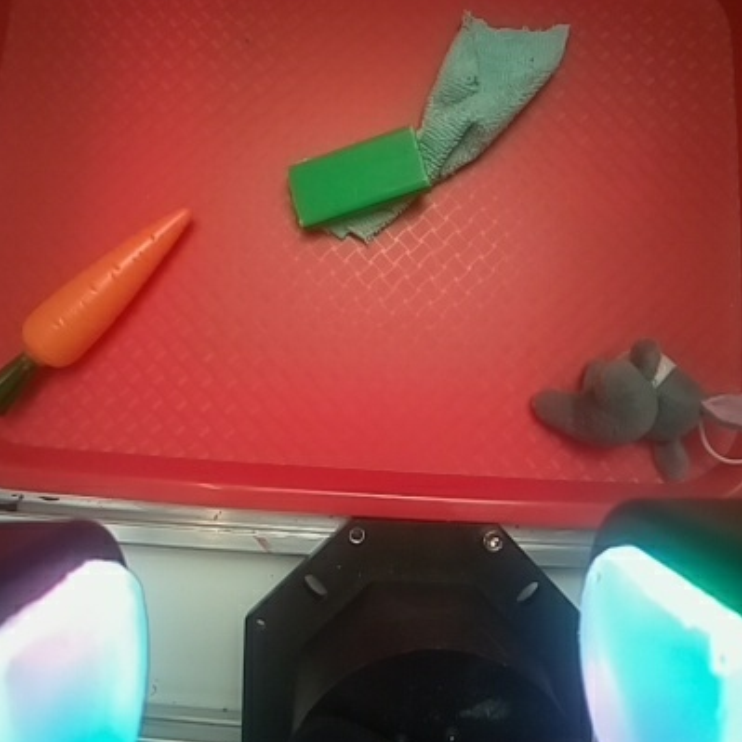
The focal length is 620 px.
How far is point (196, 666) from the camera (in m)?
0.291
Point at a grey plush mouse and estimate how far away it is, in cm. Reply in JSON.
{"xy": [625, 404], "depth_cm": 27.2}
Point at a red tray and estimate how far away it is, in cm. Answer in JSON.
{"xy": [240, 408], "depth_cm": 29.5}
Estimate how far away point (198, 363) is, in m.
0.298
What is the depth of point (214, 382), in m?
0.297
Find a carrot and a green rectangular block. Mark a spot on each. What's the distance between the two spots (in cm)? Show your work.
Carrot: at (103, 291), depth ≈ 28.5 cm
Green rectangular block: at (359, 179), depth ≈ 28.7 cm
Offset across the image ≈ 13.1 cm
Depth offset = 28.7 - 28.5 = 0.2 cm
Straight-line distance = √(offset across the image² + depth offset²) = √(13.1² + 0.2²) = 13.1 cm
